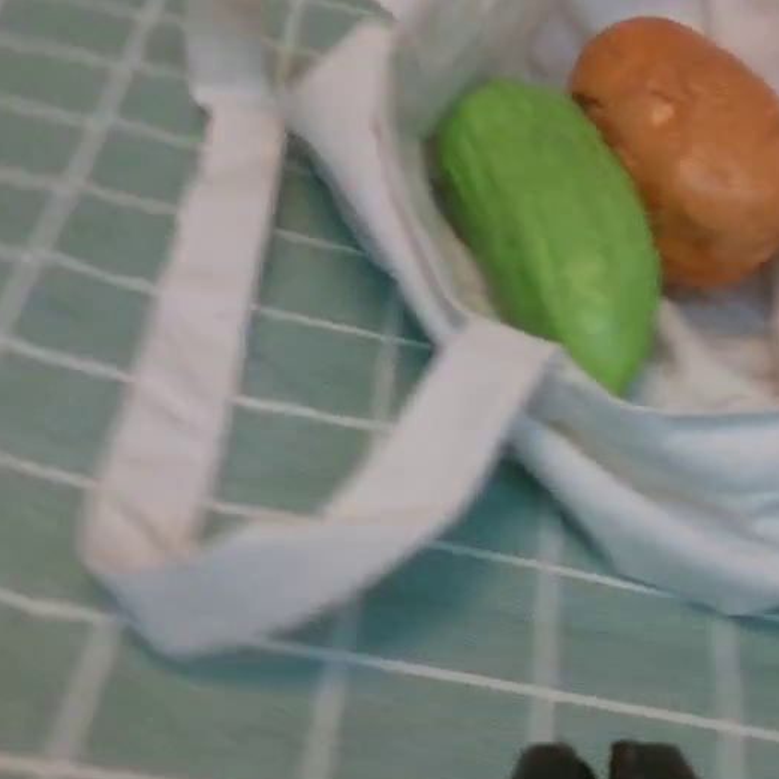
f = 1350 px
Of the potato and the bag, the one nearer the lens is the bag.
The image puts the gourd at a depth of 35.1 centimeters.
The gourd is approximately 4.7 centimeters in width.
The 3D distance between the bag at column 752, row 474 and the gourd at column 550, row 228 comes to 8.8 centimeters.
